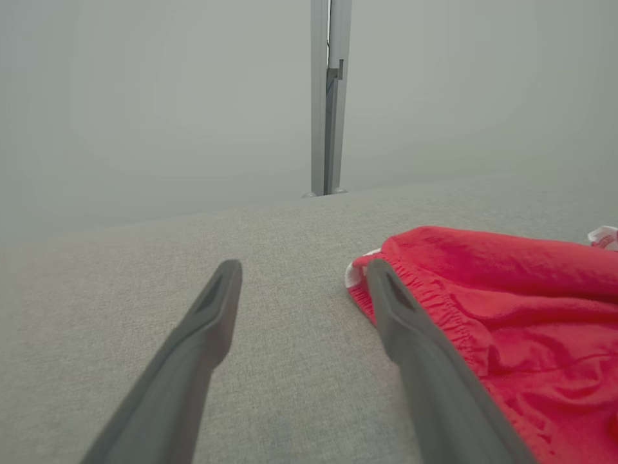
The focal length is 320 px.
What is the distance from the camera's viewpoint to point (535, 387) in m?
0.162

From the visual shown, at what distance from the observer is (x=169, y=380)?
62 millimetres

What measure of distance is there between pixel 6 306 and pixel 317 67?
1.837 ft

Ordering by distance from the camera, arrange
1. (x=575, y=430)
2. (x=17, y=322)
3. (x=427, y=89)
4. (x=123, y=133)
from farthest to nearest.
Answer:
(x=427, y=89) > (x=123, y=133) > (x=17, y=322) > (x=575, y=430)

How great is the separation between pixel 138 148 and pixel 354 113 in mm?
422

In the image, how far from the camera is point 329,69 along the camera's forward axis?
1.975 feet

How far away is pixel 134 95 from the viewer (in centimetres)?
53.5

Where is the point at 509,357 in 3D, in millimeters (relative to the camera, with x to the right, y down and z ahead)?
(107, 67, 172)

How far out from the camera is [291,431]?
0.155 meters

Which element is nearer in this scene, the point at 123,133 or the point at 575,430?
the point at 575,430

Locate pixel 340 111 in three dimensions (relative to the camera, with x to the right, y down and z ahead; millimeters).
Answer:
(64, -245, 645)

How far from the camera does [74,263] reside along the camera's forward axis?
0.281 metres

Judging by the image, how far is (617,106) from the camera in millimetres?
790

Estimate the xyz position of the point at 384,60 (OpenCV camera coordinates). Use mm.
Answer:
(146, -332, 612)

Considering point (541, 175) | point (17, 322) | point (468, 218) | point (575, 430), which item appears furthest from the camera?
point (541, 175)

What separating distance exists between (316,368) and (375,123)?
0.597 meters

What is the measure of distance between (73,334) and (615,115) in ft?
3.910

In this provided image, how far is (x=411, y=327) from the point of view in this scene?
75 millimetres

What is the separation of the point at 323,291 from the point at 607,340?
0.565 feet

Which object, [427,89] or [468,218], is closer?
[468,218]

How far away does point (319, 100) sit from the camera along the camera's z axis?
24.42 inches

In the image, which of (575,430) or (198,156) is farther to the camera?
(198,156)

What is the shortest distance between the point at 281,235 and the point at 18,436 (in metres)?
0.219
